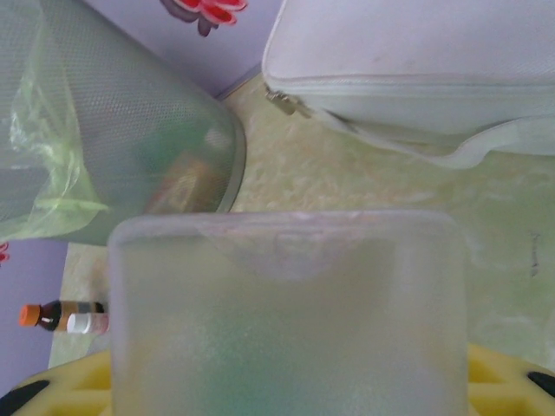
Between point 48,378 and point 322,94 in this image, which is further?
point 322,94

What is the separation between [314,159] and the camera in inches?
13.27

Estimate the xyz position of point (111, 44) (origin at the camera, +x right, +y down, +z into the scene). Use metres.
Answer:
(-0.143, -0.139, 0.284)

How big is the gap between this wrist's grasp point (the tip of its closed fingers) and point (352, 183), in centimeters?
22.5

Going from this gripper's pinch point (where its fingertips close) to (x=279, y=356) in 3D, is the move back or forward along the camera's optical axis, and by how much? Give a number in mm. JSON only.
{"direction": "back", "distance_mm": 40}

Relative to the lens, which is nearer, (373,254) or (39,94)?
(373,254)

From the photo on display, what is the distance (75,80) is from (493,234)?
1.034 feet

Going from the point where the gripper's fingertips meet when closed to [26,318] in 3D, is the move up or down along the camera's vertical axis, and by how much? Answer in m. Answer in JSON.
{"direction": "down", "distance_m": 0.113}

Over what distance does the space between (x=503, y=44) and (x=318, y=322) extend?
171 millimetres

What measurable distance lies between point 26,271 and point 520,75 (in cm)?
84.3

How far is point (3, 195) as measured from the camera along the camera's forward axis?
240mm

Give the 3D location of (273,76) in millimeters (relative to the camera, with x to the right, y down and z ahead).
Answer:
(-5, -102, 261)

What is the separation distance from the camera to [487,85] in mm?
160

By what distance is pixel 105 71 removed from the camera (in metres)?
0.271

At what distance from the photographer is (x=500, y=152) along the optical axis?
0.231 m

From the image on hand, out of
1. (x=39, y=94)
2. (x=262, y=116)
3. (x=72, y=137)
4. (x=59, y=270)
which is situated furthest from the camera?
(x=59, y=270)

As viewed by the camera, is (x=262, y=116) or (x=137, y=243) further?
(x=262, y=116)

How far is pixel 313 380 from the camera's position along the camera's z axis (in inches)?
2.08

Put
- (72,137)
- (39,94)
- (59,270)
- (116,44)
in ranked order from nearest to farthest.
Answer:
(39,94), (72,137), (116,44), (59,270)

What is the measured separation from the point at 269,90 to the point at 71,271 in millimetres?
583

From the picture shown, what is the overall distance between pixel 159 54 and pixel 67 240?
0.262 meters

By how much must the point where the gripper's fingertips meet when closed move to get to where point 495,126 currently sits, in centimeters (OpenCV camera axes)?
(11.7, -8.1, 9.1)

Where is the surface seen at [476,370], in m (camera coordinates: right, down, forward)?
(0.038, 0.031, 0.064)

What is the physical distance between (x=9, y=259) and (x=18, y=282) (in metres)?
0.049

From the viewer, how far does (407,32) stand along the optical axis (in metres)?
0.195

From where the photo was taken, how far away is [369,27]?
0.215 metres

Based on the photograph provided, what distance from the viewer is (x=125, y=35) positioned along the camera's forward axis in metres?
0.314
